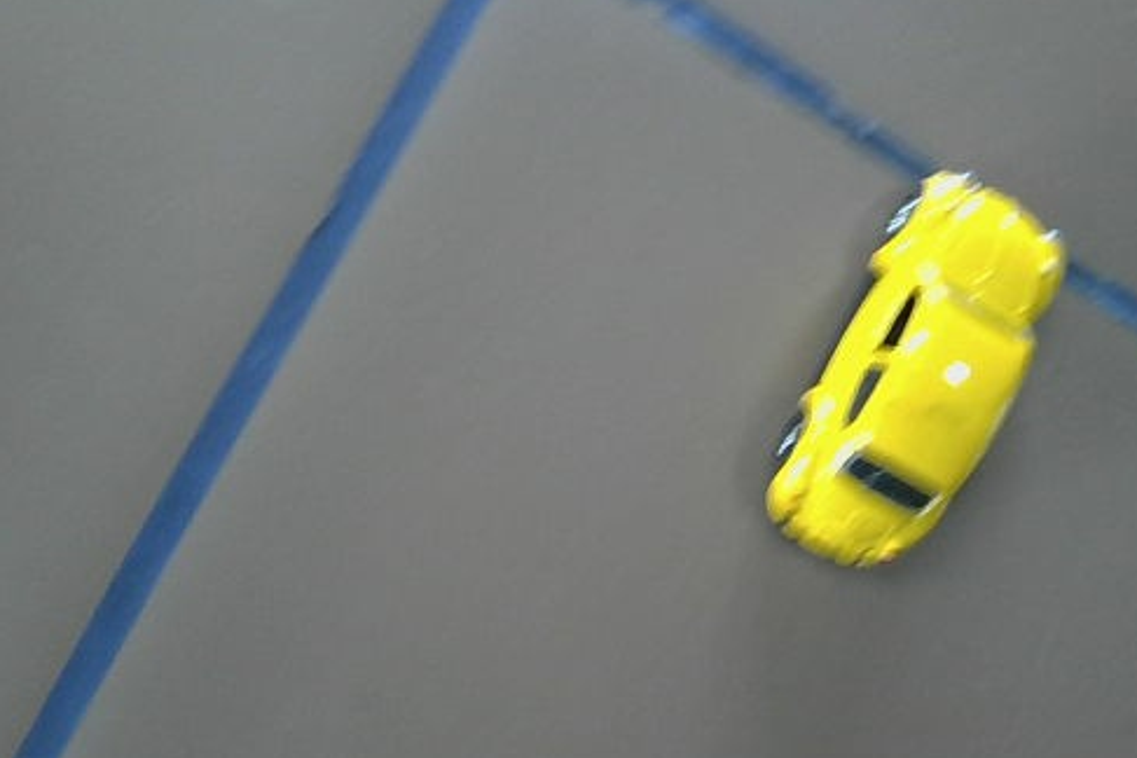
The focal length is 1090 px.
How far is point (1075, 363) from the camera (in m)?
0.328
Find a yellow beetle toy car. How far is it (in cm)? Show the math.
Position in the image: (904, 410)
Opposite edges: (828, 557), (1008, 197)
Size in pixels = √((1008 - 828)² + (557 - 197)²) = 402 px
Physical size ≈ 11.0 cm
Distance from the camera = focal length × physical size / size in pixels = 1090 × 11.0 / 402 = 29.8 cm
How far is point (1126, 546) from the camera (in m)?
0.333
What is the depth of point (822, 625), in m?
0.316
